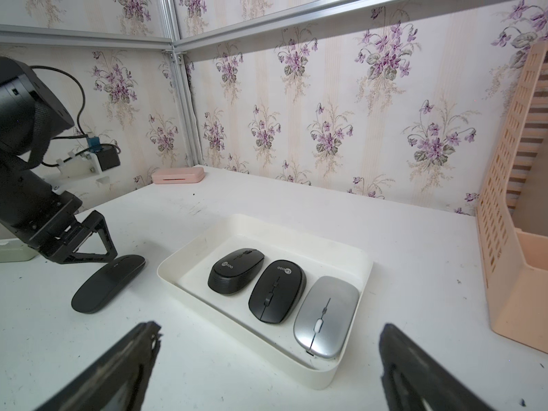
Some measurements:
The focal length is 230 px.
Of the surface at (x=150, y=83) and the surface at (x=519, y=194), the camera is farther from the surface at (x=150, y=83).
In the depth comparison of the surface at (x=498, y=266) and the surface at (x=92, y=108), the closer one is the surface at (x=498, y=266).
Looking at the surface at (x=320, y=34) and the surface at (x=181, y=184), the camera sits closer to the surface at (x=320, y=34).
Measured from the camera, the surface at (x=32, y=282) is 36.9 cm away.
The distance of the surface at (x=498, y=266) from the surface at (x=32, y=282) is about 69.0 cm.
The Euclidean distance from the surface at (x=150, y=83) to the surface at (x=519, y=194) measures 95.2 cm.
